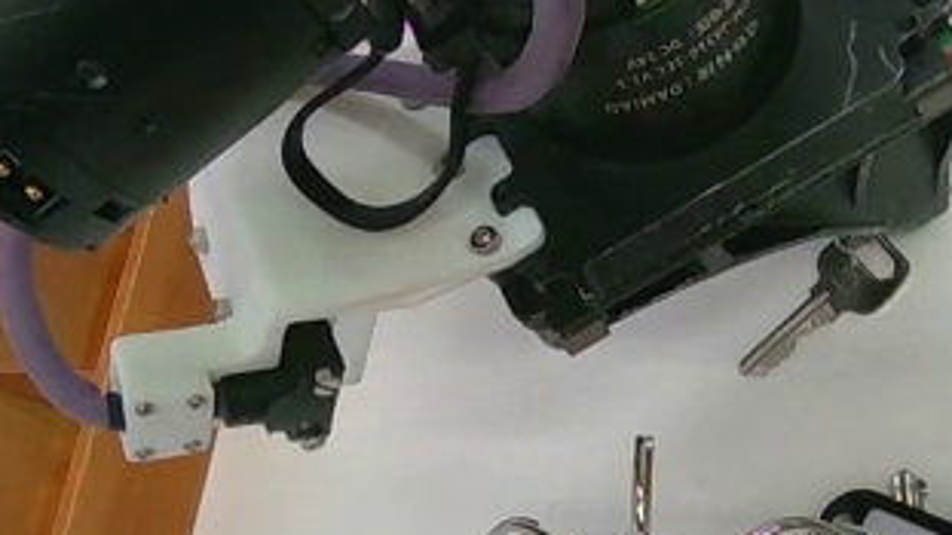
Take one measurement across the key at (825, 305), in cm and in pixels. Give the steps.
True span ~ 5.1 cm
Edges: (753, 378), (890, 242)
Span in pixels = sqrt((890 - 753)**2 + (378 - 242)**2) = 193 px
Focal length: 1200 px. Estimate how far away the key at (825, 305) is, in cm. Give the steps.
Distance from the camera = focal length * true span / span in pixels = 1200 * 5.1 / 193 = 31.7 cm
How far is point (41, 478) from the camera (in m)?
0.451
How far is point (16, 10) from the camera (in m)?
0.134
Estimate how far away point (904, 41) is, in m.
0.216
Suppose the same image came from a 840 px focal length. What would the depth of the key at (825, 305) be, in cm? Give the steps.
Distance from the camera = focal length * true span / span in pixels = 840 * 5.1 / 193 = 22.2 cm
